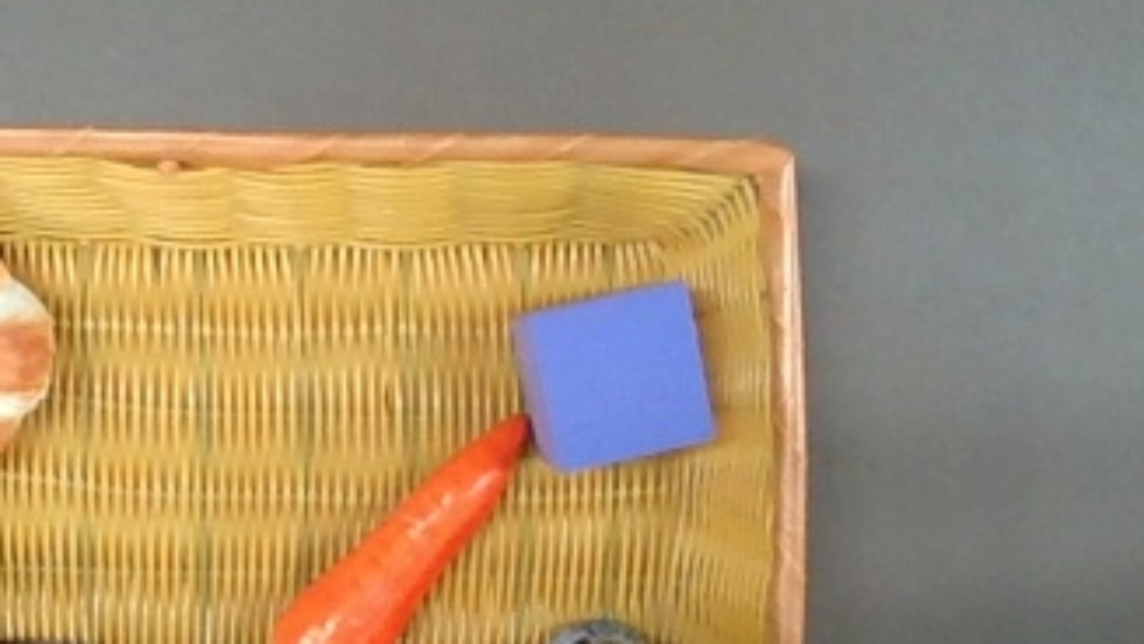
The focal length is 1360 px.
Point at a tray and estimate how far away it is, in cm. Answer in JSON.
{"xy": [285, 306], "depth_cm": 56.2}
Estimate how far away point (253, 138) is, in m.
0.50
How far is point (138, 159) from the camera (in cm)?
50.1
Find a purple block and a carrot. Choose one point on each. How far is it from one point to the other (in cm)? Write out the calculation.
Purple block: at (610, 365), depth ≈ 50.2 cm
Carrot: at (344, 621), depth ≈ 53.3 cm
Difference in the image plane ≈ 13.9 cm
Depth difference = 53.3 − 50.2 = 3.1 cm
Total distance = √(difference in the image plane² + depth difference²) = √(13.9² + 3.1²) = 14.2 cm
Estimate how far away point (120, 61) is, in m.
0.56
